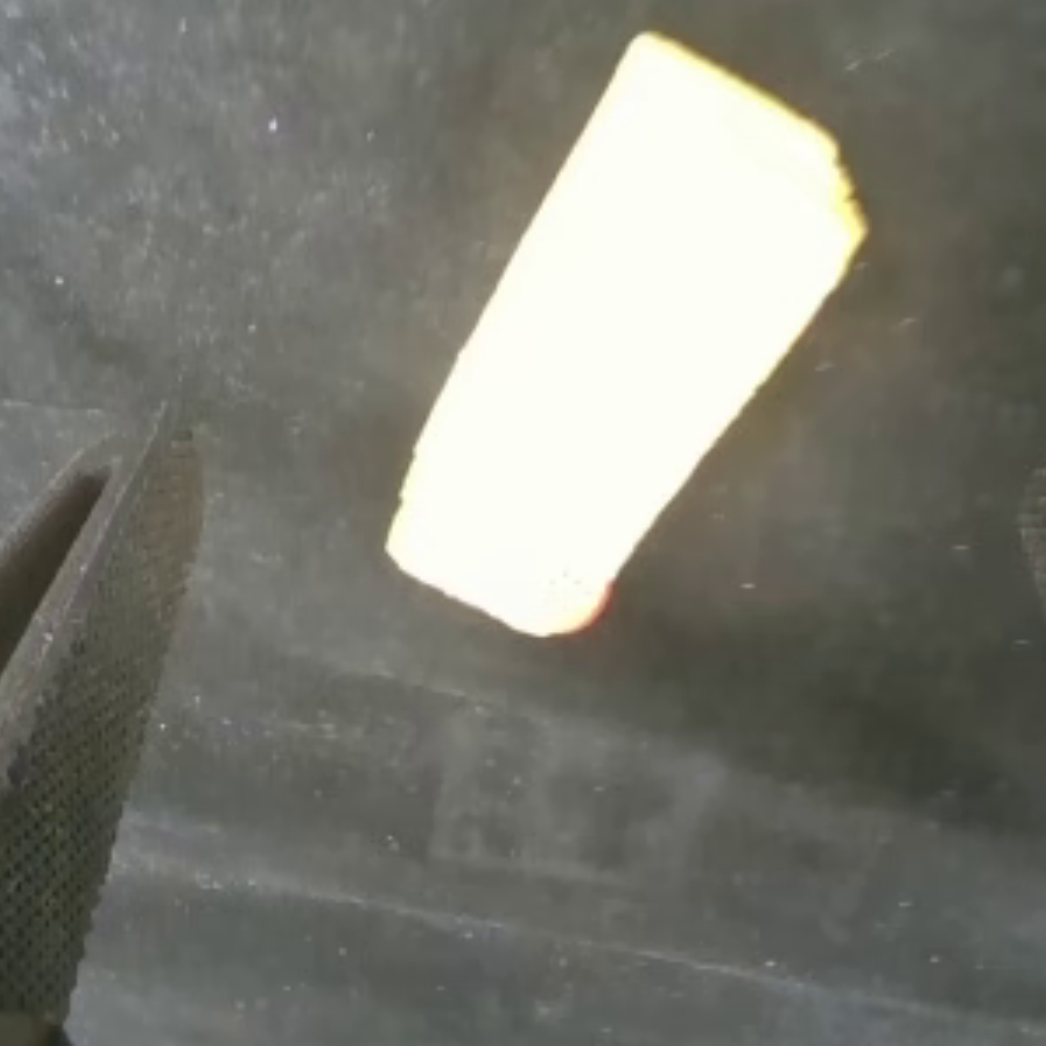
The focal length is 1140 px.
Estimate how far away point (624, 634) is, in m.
0.19
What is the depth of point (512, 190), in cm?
14.6
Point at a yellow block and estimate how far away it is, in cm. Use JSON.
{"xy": [694, 232], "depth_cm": 11.6}
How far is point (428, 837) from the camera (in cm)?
22.1
